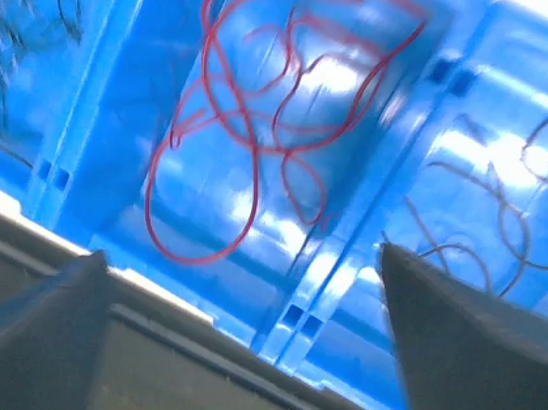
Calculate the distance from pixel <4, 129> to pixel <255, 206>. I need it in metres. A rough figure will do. Estimated: 0.20 metres.
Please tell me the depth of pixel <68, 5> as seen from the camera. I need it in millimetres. Roughly 351 millimetres.
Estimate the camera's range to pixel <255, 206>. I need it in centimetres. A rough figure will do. I'd estimate 36 centimetres.
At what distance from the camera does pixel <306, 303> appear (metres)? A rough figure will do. Roughly 0.26 metres from the viewpoint.
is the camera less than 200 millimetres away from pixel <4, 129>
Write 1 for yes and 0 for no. 0
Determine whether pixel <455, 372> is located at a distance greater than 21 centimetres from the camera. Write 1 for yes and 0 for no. 0
